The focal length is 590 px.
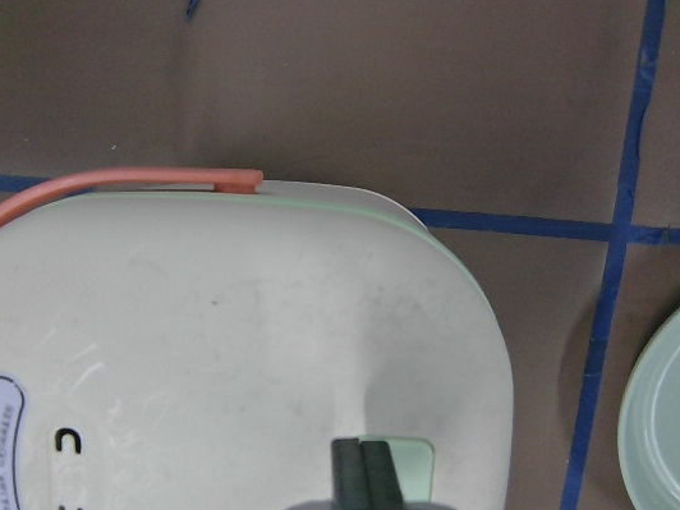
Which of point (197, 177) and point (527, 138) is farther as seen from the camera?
point (527, 138)

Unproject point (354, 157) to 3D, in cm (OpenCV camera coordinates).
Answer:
(0.8, -5.5, 33.5)

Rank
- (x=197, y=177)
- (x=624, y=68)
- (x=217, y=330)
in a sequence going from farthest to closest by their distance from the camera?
(x=624, y=68), (x=197, y=177), (x=217, y=330)

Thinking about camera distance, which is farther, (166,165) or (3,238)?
(166,165)

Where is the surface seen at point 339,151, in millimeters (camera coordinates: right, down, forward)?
(0, -59, 335)

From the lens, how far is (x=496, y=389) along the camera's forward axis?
17.0cm

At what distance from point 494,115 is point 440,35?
0.05 m

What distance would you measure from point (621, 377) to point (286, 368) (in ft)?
0.87

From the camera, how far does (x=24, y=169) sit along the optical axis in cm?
34.4

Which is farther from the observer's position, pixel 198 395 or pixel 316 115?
pixel 316 115

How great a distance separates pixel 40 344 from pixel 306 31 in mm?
227

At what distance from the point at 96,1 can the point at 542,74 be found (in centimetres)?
24.9

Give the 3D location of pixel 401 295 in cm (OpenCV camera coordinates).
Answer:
(1.7, 1.1, 16.2)

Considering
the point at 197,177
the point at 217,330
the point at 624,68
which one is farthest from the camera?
the point at 624,68

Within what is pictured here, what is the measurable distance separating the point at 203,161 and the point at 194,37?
0.224 ft

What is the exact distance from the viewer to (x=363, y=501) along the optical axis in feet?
0.41

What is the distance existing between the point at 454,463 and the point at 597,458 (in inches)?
9.36

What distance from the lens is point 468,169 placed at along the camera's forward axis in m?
0.33

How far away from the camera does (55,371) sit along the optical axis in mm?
167

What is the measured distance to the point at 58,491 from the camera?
0.570 ft

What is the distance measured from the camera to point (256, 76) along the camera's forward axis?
1.082 ft

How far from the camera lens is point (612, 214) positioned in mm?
334

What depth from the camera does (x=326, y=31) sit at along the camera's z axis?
0.32m
